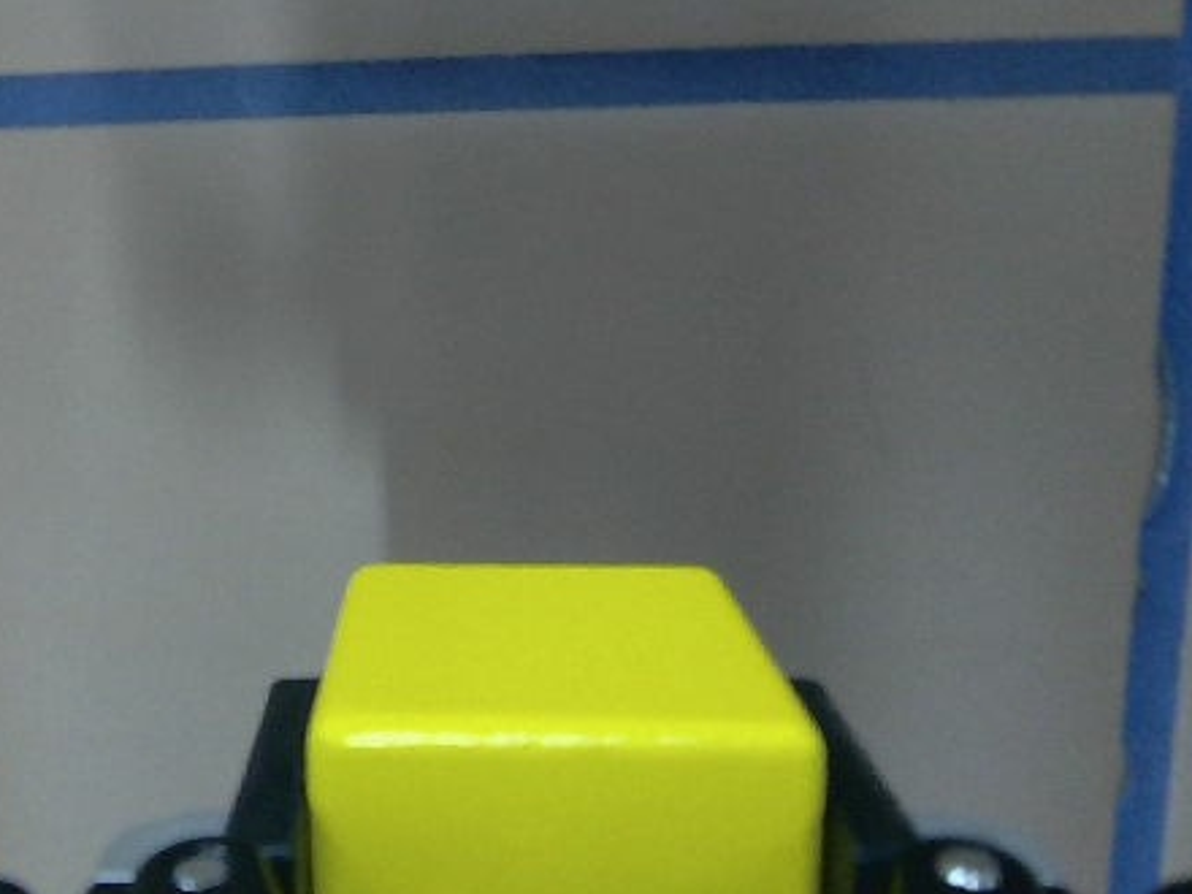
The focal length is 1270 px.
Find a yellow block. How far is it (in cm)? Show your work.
Location: (567, 759)
Edges: (307, 778), (822, 778)
Span in pixels = 822 - 307 = 515 px
True span ≈ 5.2 cm
Depth = focal length × true span / span in pixels = 1270 × 5.2 / 515 = 12.8 cm
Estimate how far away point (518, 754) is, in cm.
12.7
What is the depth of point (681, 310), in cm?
23.7
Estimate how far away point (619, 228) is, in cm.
23.5
